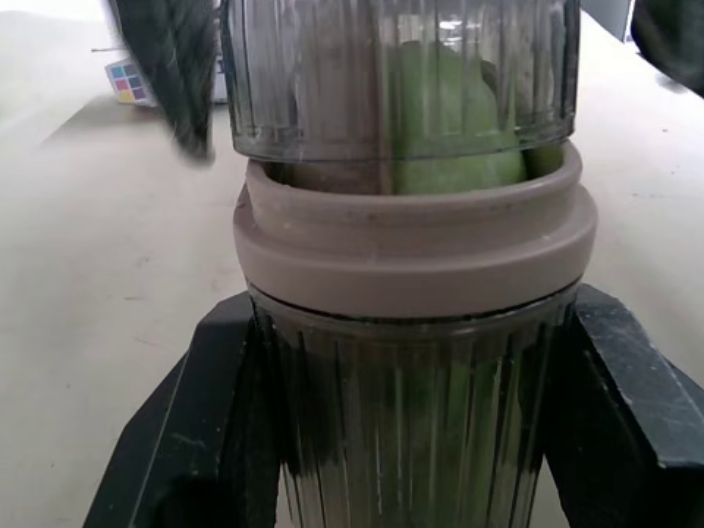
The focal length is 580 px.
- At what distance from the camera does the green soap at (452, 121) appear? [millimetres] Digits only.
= 58
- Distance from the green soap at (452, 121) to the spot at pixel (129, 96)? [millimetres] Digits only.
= 324
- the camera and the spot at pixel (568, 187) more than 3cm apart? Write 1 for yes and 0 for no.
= 1
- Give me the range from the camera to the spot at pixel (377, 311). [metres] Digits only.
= 0.059
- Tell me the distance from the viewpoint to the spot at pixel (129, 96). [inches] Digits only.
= 13.3
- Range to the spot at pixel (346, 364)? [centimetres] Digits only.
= 6.4
